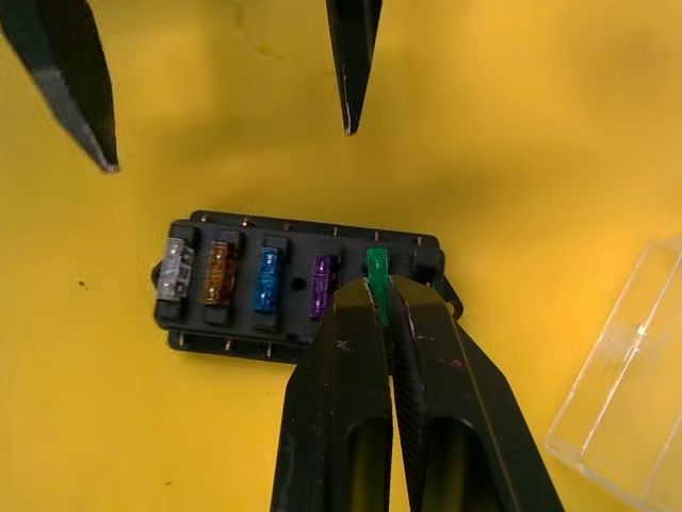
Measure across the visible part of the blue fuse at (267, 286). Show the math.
Real size: about 2.1 cm
Edge pixels: (265, 312), (272, 247)
Apparent size = sqrt((272 - 265)^2 + (312 - 247)^2) = 65 px
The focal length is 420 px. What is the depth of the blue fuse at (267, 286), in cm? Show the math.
Depth = focal length * real size / apparent size = 420 * 2.1 / 65 = 13.6 cm
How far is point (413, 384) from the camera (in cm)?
6.3
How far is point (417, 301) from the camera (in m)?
0.08
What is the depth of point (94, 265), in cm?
16.0
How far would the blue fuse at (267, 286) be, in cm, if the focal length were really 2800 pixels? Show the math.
Depth = focal length * real size / apparent size = 2800 * 2.1 / 65 = 90.5 cm
